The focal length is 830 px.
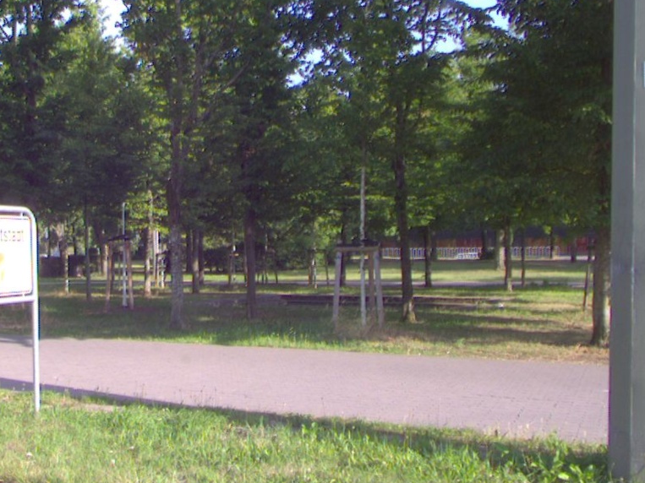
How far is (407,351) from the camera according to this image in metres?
10.6

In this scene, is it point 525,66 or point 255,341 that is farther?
point 255,341

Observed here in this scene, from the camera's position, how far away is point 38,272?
6565 millimetres

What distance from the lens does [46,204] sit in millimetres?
14369

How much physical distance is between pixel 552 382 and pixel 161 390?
12.1 ft

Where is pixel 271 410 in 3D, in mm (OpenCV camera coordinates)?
(-436, 1370, 7048)

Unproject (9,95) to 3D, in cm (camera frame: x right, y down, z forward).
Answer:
(-545, -250, 1391)

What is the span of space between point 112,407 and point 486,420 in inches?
120

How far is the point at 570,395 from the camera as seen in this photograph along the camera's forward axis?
8.00 m

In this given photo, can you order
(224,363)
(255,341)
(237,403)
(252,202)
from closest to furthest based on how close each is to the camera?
(237,403) < (224,363) < (255,341) < (252,202)

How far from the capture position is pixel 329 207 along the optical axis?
27542 millimetres

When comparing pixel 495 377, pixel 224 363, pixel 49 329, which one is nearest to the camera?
pixel 495 377

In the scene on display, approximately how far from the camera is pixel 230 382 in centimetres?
830

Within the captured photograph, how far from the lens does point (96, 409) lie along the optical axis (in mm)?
6877

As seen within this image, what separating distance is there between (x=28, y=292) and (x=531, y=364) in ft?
18.5

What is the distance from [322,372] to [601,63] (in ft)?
16.9

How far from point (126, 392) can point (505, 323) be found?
29.1ft

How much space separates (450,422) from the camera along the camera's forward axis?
6823mm

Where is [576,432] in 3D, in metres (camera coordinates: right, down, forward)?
(1.78, 1.34, 6.59)

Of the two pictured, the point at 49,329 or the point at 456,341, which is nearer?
the point at 456,341

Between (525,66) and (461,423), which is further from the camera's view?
(525,66)

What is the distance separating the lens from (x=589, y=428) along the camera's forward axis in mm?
6694

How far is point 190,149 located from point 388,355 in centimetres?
432
